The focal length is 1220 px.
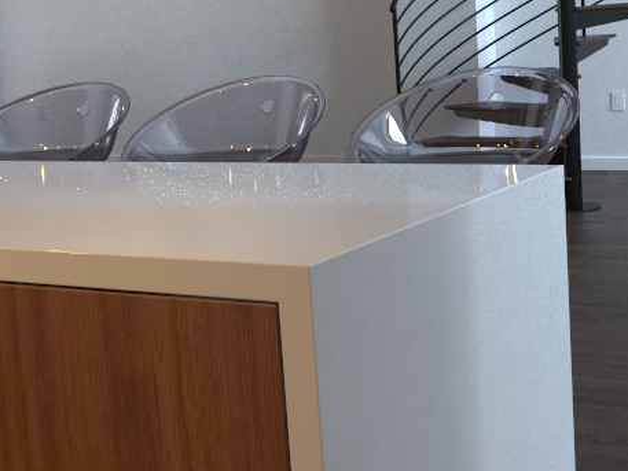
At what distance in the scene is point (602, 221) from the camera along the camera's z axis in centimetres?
633

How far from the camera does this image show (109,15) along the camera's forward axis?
1021 centimetres

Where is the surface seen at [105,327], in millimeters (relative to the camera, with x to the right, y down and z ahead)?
(-292, 129, 1719)

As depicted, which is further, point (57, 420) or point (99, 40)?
point (99, 40)

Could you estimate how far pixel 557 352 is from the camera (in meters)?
2.26

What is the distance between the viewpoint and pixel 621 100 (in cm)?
804

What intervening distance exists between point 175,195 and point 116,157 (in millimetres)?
8380

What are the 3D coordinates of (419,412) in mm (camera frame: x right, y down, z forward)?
(155, 259, 1788)

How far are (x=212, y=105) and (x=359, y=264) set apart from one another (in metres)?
1.66

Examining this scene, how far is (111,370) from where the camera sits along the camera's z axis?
1727mm

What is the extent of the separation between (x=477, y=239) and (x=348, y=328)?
0.42 m

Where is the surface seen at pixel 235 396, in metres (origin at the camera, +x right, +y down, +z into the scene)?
(-0.10, 0.21, 1.62)

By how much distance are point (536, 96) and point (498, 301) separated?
0.89m

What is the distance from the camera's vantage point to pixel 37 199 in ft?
7.49

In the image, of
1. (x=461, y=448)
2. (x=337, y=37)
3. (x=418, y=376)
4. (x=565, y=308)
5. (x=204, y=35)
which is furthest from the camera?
(x=204, y=35)

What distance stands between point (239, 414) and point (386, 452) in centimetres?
23

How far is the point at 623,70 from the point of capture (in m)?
8.00

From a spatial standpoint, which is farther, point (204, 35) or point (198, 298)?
point (204, 35)

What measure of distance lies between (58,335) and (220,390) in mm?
289

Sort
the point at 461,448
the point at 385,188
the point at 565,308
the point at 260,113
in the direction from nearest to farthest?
1. the point at 461,448
2. the point at 385,188
3. the point at 565,308
4. the point at 260,113

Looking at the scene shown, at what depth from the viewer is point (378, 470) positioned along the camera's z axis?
1.69m

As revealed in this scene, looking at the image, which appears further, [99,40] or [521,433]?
[99,40]

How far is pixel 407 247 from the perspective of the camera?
5.70ft
